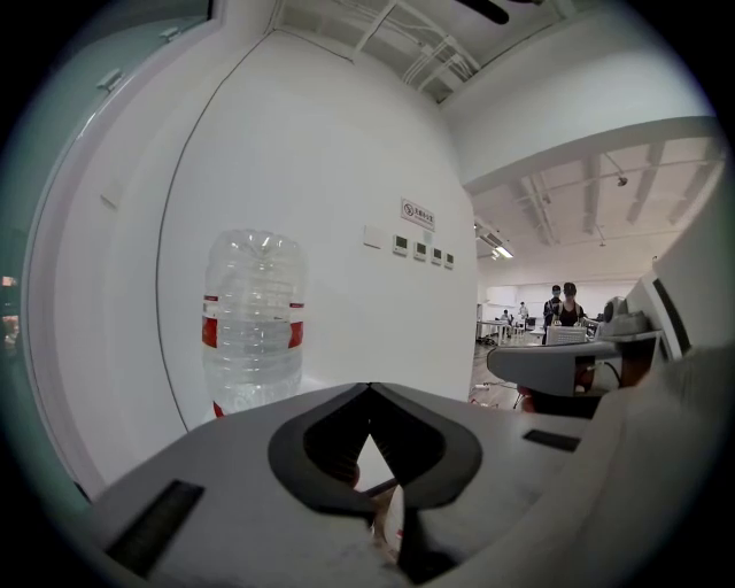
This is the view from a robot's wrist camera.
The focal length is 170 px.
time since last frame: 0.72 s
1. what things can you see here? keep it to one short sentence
there's a big clear plastic bottle, a white wall with a sign and some small panels, a gripper with black fingers, and a few people in the room behind.
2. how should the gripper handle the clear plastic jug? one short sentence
grip it gently and steadily, since the thin plastic could dent if squeezed too hard.
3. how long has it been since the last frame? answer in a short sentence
it's been 0.72 s since the last frame.
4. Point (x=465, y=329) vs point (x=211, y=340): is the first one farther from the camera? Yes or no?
yes
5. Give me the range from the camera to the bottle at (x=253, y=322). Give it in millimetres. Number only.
315
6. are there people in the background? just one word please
yes
